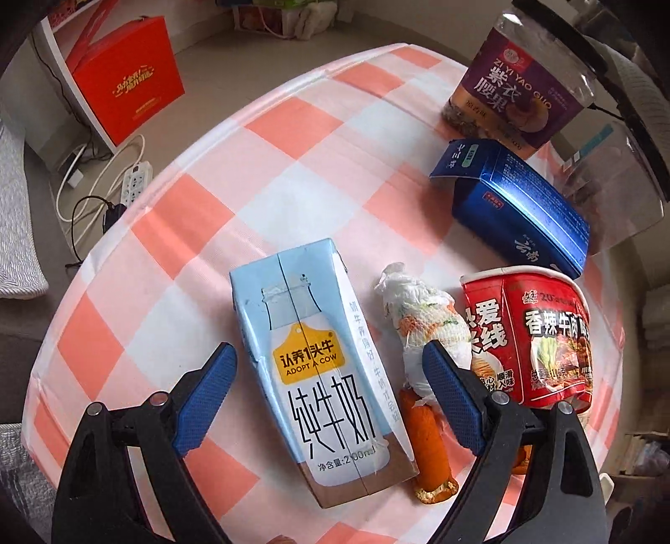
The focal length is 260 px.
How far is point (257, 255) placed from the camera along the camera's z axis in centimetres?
14.4

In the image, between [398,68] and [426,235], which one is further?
[398,68]

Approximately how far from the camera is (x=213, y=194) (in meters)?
0.15

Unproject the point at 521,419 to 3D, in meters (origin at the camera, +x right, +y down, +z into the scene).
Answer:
(0.060, 0.045, 0.055)

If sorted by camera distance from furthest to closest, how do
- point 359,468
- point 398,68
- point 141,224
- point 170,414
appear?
point 398,68 > point 141,224 > point 359,468 > point 170,414

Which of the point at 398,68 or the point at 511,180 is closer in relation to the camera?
the point at 511,180

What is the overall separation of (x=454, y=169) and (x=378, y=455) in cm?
17.1

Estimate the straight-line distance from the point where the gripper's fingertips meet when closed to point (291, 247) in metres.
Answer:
0.06

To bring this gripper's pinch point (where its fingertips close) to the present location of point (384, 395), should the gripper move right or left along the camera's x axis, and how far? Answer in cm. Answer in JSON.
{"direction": "right", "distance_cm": 2.3}

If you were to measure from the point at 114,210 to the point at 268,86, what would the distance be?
0.51 m

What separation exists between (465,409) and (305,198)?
142 millimetres

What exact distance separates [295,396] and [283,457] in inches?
2.15

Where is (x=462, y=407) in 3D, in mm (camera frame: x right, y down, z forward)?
(45, 44, 71)

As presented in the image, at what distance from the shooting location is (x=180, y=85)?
1.597 feet

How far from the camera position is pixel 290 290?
0.359 ft

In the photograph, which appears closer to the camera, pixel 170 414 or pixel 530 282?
pixel 170 414

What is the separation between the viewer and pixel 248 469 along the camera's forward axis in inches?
4.35

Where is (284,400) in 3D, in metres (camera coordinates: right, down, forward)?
(-0.019, 0.051, 0.096)

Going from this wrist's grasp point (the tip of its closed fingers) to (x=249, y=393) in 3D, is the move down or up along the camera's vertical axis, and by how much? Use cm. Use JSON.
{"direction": "down", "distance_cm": 2.7}

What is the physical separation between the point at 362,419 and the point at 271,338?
0.168ft

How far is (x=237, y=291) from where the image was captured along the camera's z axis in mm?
109

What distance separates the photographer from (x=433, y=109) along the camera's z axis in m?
0.20

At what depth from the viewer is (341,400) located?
0.317ft

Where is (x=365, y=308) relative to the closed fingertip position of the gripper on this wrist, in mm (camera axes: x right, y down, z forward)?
(20, -17, 13)

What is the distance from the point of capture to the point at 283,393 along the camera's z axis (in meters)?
0.10

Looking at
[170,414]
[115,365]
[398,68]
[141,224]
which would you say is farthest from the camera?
[398,68]

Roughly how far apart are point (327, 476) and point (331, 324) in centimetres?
6.9
